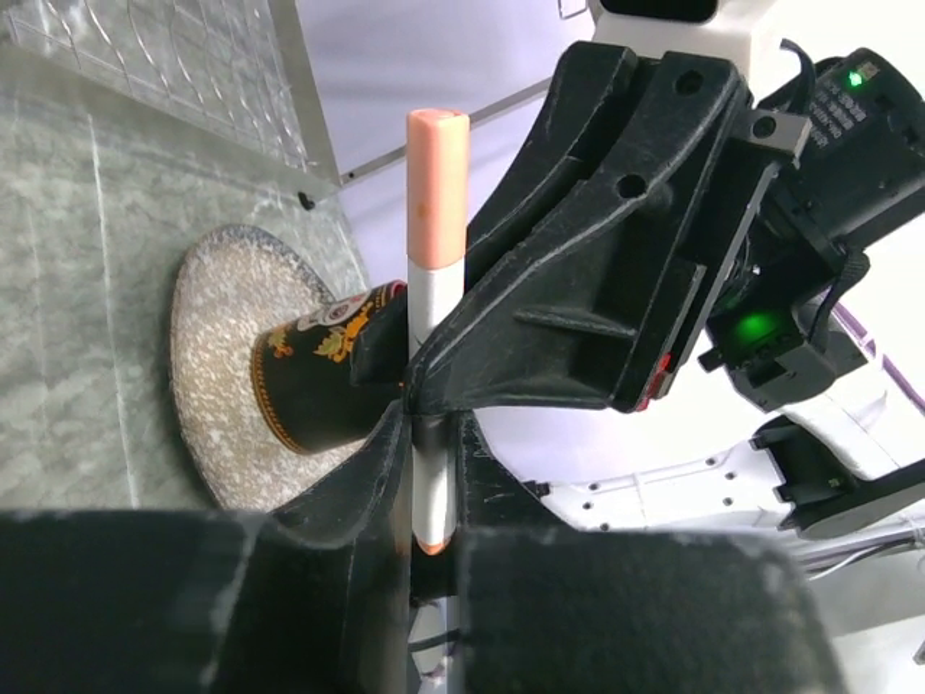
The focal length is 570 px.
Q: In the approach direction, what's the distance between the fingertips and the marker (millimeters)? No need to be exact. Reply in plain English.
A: Still 21 mm.
